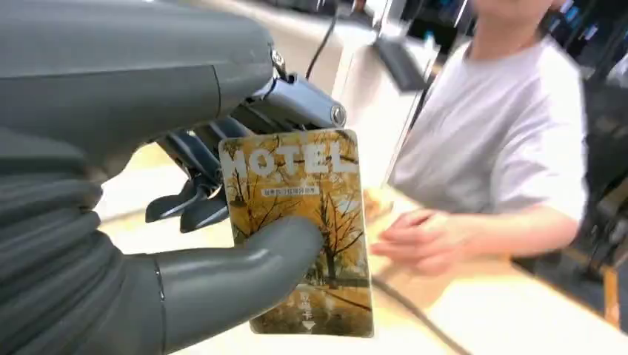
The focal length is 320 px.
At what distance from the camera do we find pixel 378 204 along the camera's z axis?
1.639 feet

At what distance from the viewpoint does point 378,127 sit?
442 mm

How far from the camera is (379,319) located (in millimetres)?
326

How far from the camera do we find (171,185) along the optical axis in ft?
1.443

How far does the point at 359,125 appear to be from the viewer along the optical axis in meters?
0.409

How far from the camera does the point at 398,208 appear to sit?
0.527m

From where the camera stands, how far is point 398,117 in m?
0.465

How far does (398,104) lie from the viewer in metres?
0.448
